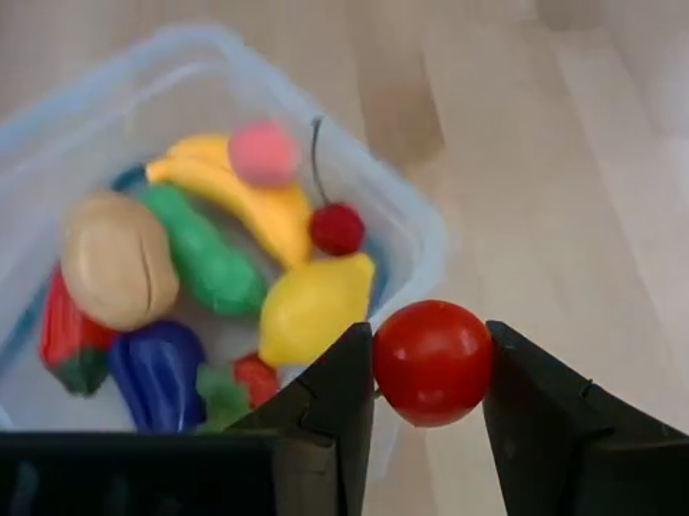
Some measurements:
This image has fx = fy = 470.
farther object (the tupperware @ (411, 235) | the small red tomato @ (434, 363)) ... The tupperware.
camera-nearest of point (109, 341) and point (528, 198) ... Point (109, 341).
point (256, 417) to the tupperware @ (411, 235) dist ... 12.7cm.
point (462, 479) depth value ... 20.9cm.
